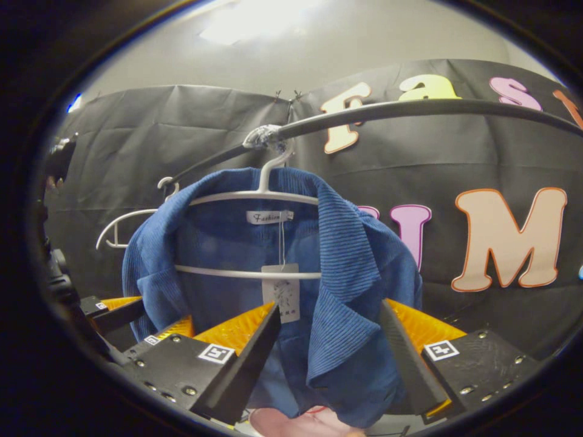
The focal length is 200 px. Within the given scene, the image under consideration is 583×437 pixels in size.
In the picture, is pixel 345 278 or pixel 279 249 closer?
pixel 345 278

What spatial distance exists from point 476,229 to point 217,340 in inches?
20.43

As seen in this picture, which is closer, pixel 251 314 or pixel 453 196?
pixel 251 314

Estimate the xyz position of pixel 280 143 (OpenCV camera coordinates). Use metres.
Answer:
(-0.015, -0.094, 0.201)

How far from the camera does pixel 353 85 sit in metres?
0.66

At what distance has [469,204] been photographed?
0.31m

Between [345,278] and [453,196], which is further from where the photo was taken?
[453,196]

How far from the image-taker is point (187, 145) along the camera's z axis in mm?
690

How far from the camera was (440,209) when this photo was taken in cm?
38.6

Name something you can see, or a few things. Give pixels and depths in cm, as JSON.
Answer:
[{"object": "paper tag", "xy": [280, 291], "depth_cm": 19.3}, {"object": "rail", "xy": [424, 109], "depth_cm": 11.2}]

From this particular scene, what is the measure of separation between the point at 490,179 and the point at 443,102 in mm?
390

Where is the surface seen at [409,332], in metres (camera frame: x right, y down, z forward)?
(0.063, 0.075, 0.077)

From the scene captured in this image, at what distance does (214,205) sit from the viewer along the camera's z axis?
19.2 cm

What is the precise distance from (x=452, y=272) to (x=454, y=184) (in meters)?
0.26

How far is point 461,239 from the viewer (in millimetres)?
336

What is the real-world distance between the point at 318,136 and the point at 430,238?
63.9 centimetres

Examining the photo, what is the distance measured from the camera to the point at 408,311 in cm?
10.3

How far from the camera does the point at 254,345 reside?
0.274 ft
